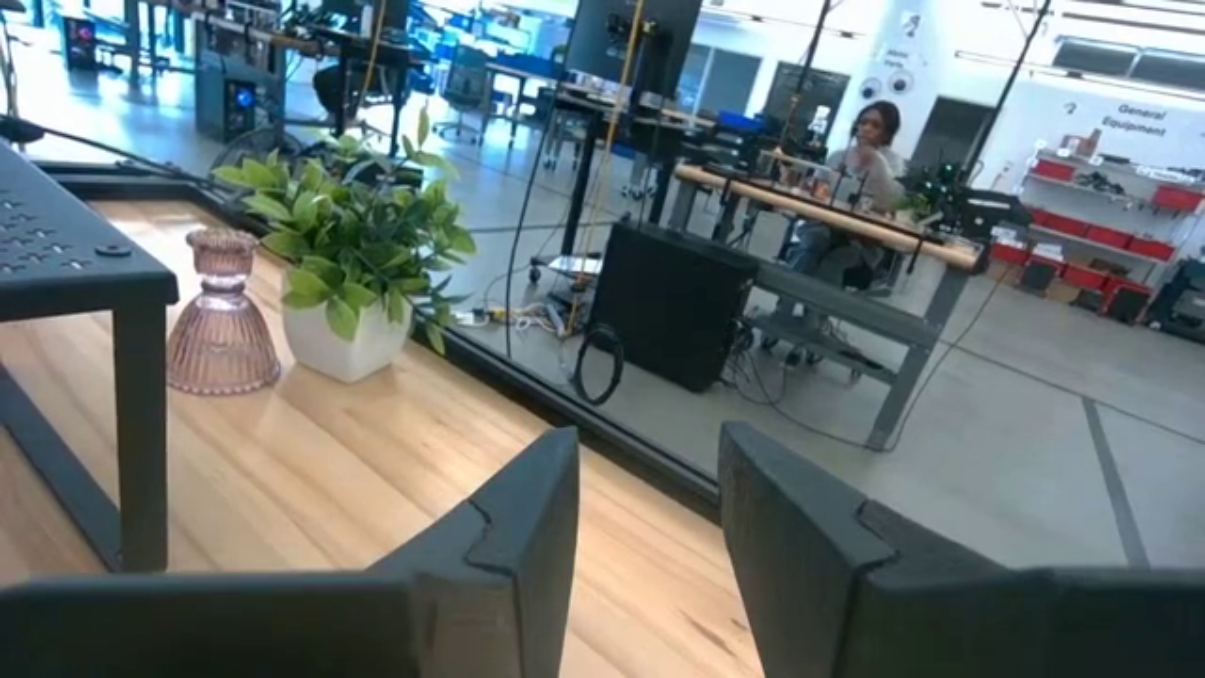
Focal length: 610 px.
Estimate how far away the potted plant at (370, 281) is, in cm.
41.7
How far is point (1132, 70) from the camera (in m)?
3.75
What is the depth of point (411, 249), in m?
0.39
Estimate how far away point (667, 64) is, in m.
2.46
